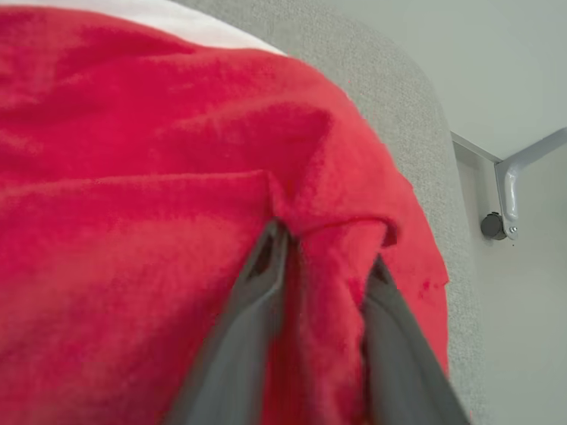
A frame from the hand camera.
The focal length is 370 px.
<question>So how far away from us is the point at x=180, y=55 in this picture? A rough figure will do. Tell me briefly.</question>
<answer>Around 14 centimetres.</answer>
<question>Guess how far the point at x=510, y=22 is from the lens. A rough figure will do. Tell me briefly.</question>
<answer>Close to 62 centimetres.</answer>
<question>How far from the camera would you say the point at x=105, y=77 is? A rough figure will do. Tell me briefly.</question>
<answer>13 centimetres.</answer>
<question>What's the range from the camera to the point at x=439, y=63? A rough figure will do. Tell me briefly.</question>
<answer>Estimated at 71 centimetres.</answer>
